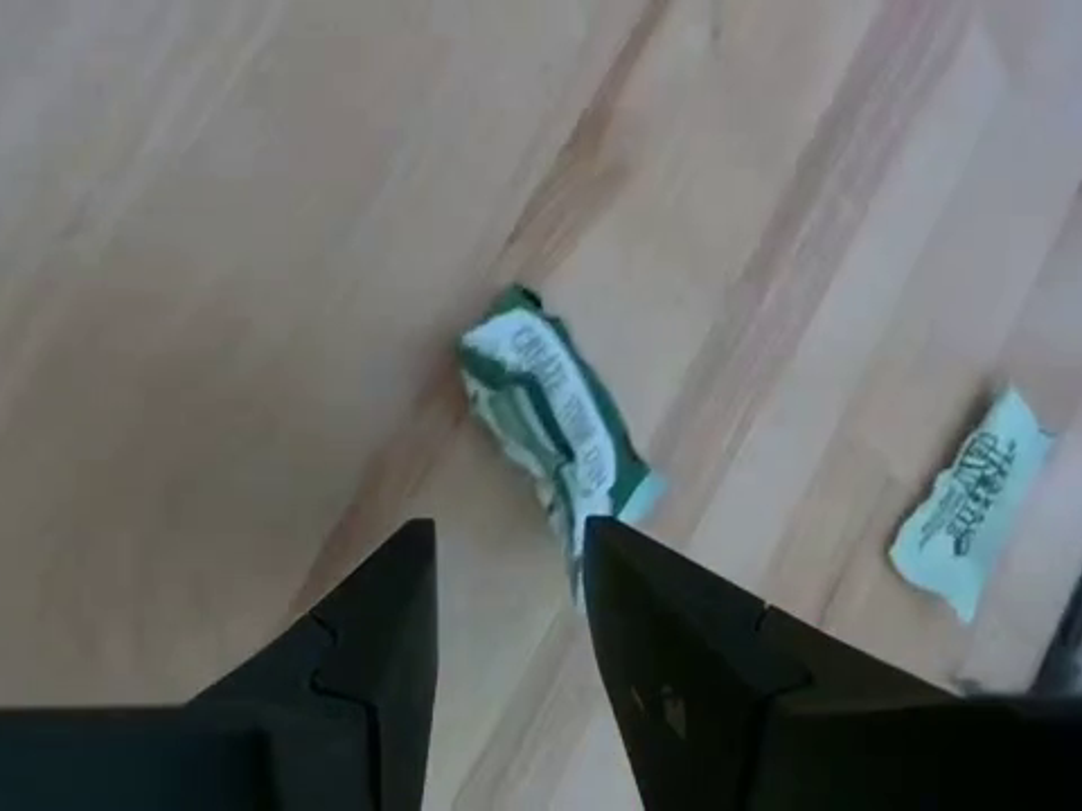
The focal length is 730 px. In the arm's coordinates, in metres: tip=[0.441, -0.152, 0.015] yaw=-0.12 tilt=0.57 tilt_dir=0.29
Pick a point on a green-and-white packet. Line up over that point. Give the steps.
Green-and-white packet: at (539, 397)
Going straight down, the gripper lands at: (461, 520)
Offset right in the picture ≈ 0.009 m
Offset up in the picture ≈ 0.021 m
Picture right, in the arm's axes = (cos(yaw), sin(yaw)) = (cos(-0.12), sin(-0.12)) = (0.993, -0.120)
Picture up, in the arm's axes = (-sin(yaw), cos(yaw)) = (0.120, 0.993)
Move = offset right · picture right + offset up · picture up = 0.009 · (0.993, -0.120) + 0.021 · (0.120, 0.993) = (0.011, 0.020) m
Target = tip + move = (0.441, -0.152) + (0.011, 0.020) = (0.452, -0.132) m
Length of the move = √(0.011² + 0.020²) = 0.023 m
Already lined up (within 0.02 m)? 0.023 ≥ 0.02, so no
